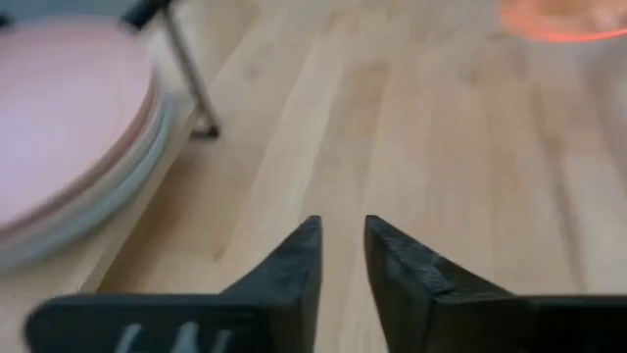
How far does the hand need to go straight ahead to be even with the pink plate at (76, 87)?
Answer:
Approximately 12.9 centimetres
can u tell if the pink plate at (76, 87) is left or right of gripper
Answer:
Left
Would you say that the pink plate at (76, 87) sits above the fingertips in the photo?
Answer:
Yes
